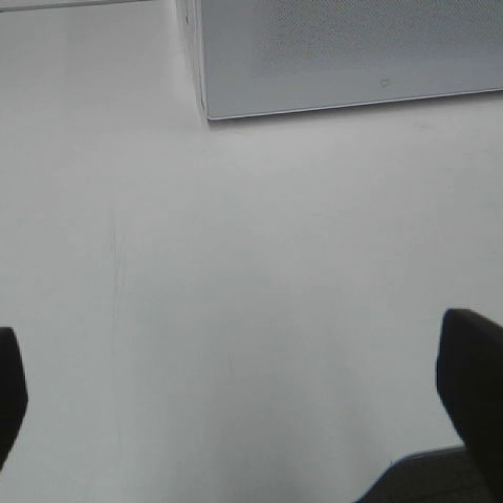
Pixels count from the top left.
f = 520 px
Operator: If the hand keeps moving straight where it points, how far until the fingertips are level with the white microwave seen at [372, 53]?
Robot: around 40.8 centimetres
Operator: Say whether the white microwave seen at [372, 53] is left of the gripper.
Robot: no
